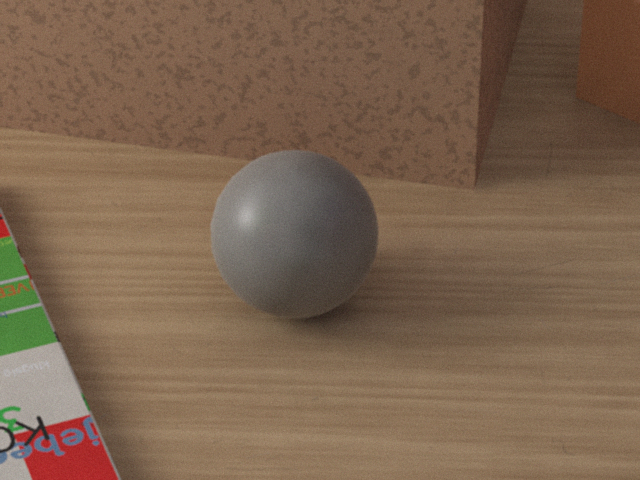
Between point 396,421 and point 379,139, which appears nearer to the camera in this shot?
point 396,421

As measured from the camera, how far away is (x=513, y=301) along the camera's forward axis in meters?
0.783

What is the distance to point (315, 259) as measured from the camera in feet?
2.431

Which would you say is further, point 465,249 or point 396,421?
point 465,249

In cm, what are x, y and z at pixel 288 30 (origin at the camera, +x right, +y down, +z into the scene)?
(-1.1, -7.4, 80.5)

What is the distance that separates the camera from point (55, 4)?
0.821 meters

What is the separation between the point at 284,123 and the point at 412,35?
65mm

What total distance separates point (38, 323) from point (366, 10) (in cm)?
15.8

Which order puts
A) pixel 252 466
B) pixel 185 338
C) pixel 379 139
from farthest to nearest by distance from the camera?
pixel 379 139, pixel 185 338, pixel 252 466

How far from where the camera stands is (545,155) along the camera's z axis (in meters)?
0.848

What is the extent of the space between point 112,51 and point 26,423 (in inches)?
6.55

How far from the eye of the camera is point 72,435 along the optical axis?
0.718 m

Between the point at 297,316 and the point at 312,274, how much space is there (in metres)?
0.024

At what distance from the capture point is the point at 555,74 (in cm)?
88.8

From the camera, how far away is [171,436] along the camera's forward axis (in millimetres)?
732

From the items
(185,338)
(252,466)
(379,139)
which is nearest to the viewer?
(252,466)

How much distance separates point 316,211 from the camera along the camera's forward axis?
0.741 meters

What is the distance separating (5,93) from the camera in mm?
852

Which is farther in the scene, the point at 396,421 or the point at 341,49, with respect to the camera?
the point at 341,49

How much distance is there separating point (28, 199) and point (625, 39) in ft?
0.748

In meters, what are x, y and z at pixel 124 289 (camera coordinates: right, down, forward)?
(-0.068, 0.017, 0.789)

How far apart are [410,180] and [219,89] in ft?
0.254

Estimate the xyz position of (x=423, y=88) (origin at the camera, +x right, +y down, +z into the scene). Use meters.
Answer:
(0.037, -0.054, 0.808)
